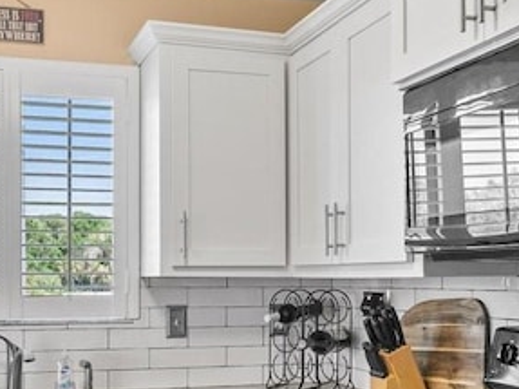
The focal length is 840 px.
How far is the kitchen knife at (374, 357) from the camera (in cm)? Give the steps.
Opposite edges: (369, 341), (380, 378)
Physical span across the view: about 11.6 cm
Span in pixels = sqrt((380 - 369)^2 + (378 - 341)^2) = 39 px
Distance = focal length * physical span / span in pixels = 840 * 11.6 / 39 = 249.8 cm
